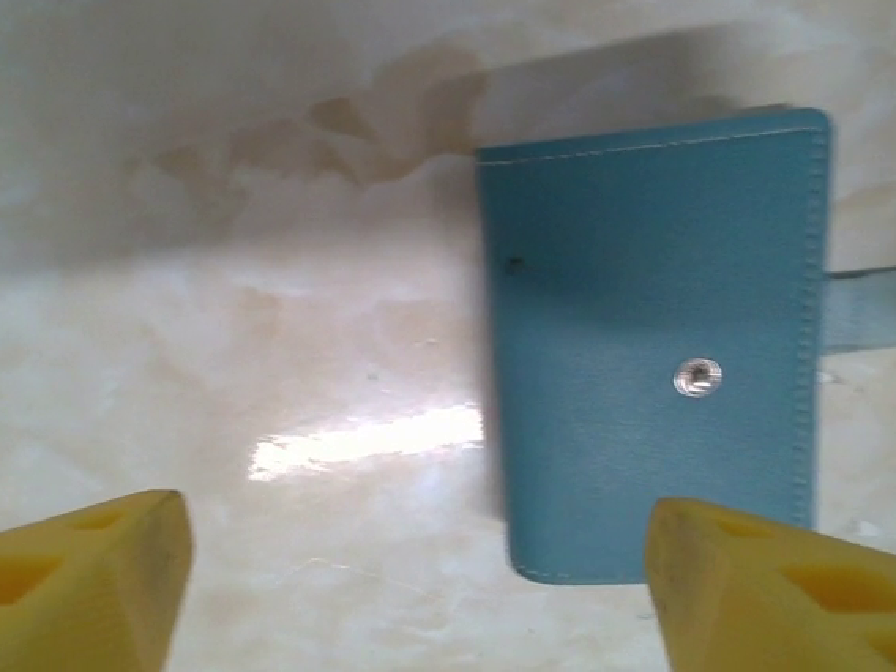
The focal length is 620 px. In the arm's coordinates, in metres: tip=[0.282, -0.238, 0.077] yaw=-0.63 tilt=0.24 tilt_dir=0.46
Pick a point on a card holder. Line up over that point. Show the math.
Card holder: pixel (653, 261)
Spot straight below the gripper: (390, 373)
Error right in the image: about 0.054 m
Error up in the image: about 0.032 m
Image right, in the arm's axes = (cos(yaw), sin(yaw)) = (cos(-0.63), sin(-0.63)) = (0.808, -0.589)
Image up, in the arm's axes = (-sin(yaw), cos(yaw)) = (0.589, 0.808)
Move = error right * image right + error up * image up = 0.054 * (0.808, -0.589) + 0.032 * (0.589, 0.808) = (0.062, -0.006) m
Target = tip + move = (0.282, -0.238) + (0.062, -0.006) = (0.344, -0.244) m
Distance to move = sqrt(0.062^2 + (-0.006)^2) = 0.062 m
Already lined up (within 0.02 m)? 0.062 >= 0.02, so no
